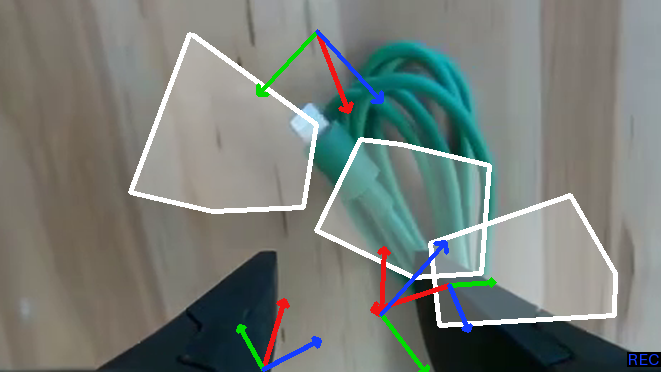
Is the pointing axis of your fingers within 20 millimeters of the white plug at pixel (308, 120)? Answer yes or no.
No.
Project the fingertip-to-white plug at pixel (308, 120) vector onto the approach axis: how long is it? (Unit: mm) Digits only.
10
